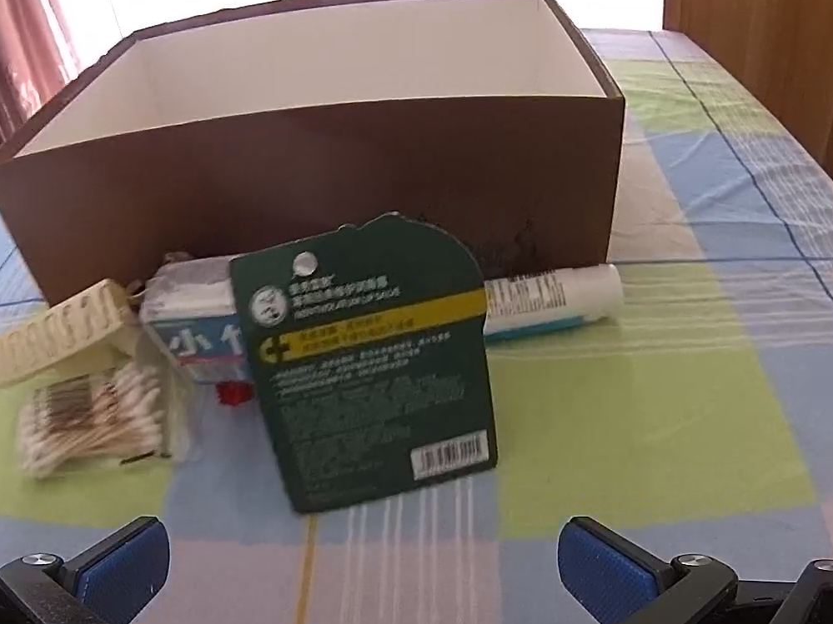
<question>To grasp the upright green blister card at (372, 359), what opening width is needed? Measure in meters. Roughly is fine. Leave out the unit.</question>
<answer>0.09</answer>
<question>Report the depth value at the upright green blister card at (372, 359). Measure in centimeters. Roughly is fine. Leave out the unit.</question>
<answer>23</answer>
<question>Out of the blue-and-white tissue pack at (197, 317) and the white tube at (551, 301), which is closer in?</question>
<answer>blue-and-white tissue pack</answer>
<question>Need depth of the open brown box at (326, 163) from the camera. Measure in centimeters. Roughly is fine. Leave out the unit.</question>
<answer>28</answer>
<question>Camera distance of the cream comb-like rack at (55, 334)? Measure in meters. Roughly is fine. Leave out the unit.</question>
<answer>0.29</answer>
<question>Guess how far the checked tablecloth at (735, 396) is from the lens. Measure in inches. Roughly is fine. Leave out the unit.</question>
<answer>10</answer>
